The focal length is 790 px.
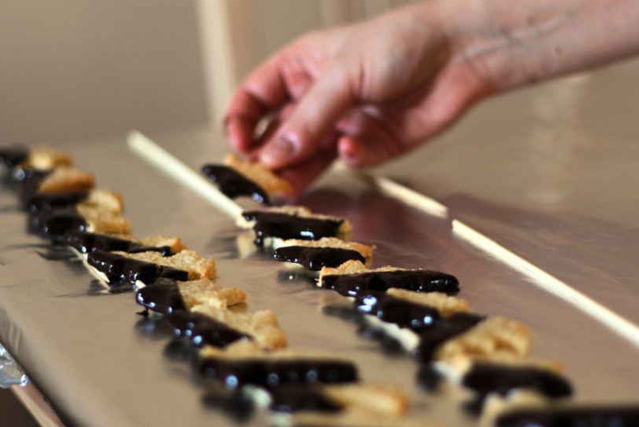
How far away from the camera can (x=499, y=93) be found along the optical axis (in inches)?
55.6

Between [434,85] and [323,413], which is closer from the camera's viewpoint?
[323,413]

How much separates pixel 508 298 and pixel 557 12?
26.9 inches

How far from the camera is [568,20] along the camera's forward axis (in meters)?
1.30

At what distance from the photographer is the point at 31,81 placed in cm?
307

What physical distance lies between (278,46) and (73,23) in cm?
100

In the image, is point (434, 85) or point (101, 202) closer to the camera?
point (101, 202)

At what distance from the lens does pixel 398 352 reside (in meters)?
0.67

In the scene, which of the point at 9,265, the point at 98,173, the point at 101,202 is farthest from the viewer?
the point at 98,173

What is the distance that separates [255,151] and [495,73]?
0.45 meters

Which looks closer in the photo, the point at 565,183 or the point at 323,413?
the point at 323,413

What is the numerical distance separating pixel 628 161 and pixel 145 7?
2480 mm

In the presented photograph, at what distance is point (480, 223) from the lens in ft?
3.38

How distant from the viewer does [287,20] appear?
3.70 meters

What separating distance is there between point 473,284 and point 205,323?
30 cm

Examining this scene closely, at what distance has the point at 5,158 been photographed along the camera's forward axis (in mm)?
1386

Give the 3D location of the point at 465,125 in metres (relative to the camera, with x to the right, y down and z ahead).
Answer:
(0.29, -0.17, 1.59)

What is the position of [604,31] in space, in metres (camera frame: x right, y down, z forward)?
(0.45, -0.29, 1.26)

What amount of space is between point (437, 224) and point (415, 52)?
383 mm

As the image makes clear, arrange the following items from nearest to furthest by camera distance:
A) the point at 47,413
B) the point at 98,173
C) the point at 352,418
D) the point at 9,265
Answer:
the point at 352,418
the point at 47,413
the point at 9,265
the point at 98,173

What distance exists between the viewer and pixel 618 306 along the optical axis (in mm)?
761

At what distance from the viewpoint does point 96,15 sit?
3.16 m

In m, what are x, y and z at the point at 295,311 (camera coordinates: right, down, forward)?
(-0.02, 0.09, 0.77)
